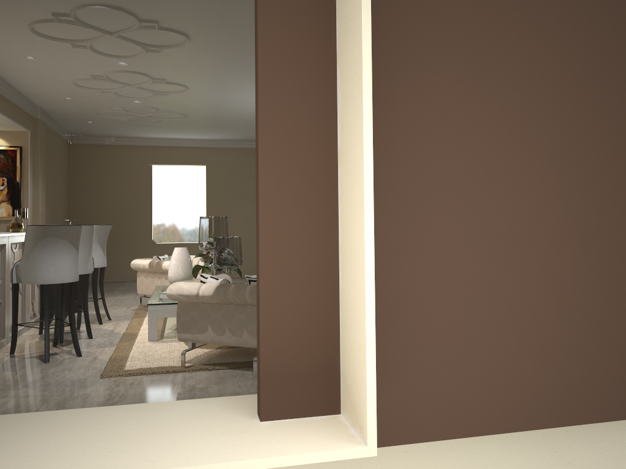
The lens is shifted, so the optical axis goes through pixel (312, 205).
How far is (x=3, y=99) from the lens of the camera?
218 inches

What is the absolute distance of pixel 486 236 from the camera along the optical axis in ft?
3.27

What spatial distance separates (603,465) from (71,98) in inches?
248

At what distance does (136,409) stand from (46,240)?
3.14 m

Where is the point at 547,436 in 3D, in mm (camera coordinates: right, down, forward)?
(501, 495, 1157)

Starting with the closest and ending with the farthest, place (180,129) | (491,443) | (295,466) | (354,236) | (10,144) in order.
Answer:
(354,236) < (295,466) < (491,443) < (10,144) < (180,129)

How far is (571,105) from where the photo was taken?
3.44 ft

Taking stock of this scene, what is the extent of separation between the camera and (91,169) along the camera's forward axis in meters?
8.91

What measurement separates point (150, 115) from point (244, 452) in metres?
6.91

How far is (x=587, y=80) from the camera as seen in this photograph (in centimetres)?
106

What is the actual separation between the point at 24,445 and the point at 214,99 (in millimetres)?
5723

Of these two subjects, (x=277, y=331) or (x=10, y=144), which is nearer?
(x=277, y=331)

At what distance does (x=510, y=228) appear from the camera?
101 cm

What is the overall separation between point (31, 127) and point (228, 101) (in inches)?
96.4

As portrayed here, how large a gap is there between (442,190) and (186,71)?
14.9 feet

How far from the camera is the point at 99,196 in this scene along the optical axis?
8.92 metres

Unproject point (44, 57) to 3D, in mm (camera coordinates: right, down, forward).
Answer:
(-2296, -1273, 4637)

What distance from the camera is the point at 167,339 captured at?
4.33m

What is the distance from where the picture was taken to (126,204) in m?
9.01

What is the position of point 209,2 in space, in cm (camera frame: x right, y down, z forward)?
(-67, -132, 352)

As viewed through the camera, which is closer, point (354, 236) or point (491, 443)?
point (354, 236)

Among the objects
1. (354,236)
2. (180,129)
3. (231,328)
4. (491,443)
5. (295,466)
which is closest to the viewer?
(354,236)

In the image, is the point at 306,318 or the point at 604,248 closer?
the point at 306,318
